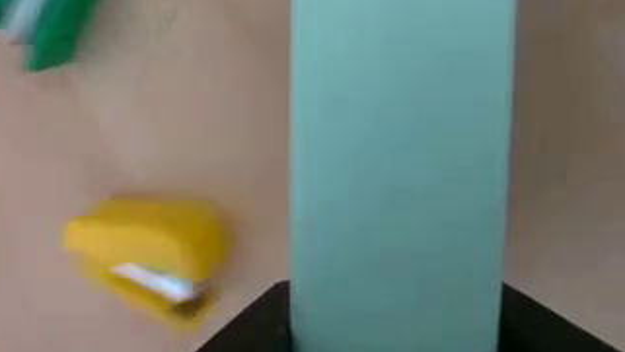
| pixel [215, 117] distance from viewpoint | 0.152 m |
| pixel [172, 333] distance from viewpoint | 0.177 m |
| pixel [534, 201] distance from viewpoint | 0.128 m |
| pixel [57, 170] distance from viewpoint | 0.176 m |
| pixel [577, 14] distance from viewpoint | 0.117 m |
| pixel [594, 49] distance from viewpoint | 0.117 m |
